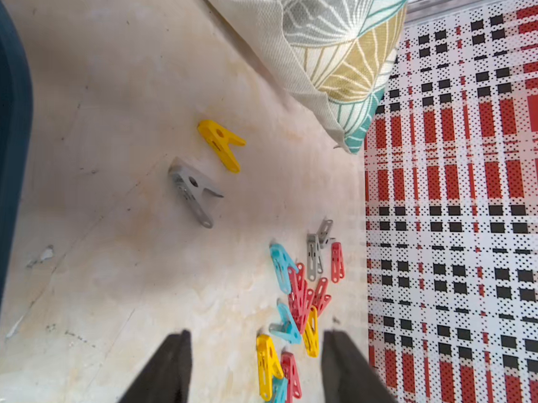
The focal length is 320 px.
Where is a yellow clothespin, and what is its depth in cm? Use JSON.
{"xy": [267, 358], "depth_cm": 31.2}
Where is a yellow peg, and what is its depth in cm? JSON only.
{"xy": [312, 338], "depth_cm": 40.0}
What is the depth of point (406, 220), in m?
0.698
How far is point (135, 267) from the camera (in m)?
0.205
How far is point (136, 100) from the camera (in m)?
0.214
